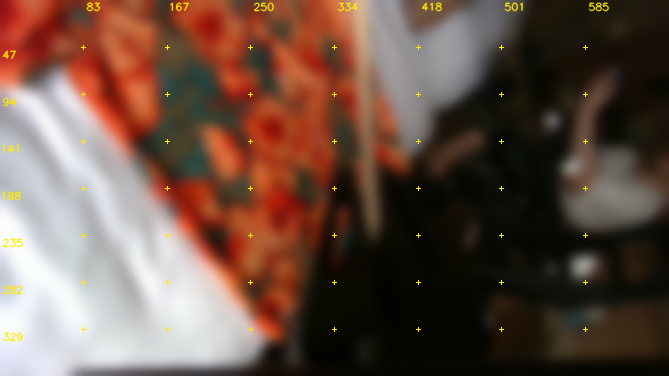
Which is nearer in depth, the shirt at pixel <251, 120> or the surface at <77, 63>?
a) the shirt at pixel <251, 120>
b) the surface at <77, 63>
b
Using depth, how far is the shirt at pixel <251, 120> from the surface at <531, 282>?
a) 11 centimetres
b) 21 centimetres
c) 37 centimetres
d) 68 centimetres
c
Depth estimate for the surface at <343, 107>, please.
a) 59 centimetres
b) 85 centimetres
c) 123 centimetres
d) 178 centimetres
a
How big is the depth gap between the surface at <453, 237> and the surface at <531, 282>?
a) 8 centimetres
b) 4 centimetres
a
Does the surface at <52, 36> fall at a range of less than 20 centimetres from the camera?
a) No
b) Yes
a
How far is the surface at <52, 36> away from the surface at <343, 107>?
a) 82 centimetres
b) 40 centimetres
b
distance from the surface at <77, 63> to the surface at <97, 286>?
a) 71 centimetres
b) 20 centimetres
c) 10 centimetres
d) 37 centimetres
b
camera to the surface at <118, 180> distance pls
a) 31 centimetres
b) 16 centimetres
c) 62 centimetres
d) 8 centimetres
a
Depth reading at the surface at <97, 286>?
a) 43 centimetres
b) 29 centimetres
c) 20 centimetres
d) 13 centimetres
b
